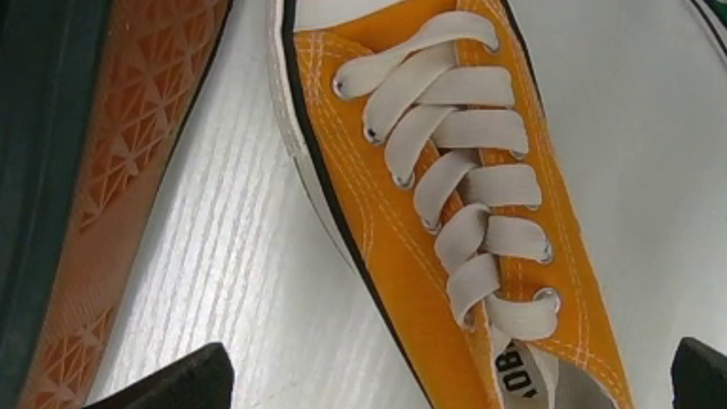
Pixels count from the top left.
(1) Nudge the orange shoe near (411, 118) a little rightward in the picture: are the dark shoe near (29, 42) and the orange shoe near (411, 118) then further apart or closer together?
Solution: Further apart
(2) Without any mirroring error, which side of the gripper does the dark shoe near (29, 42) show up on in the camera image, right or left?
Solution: Left
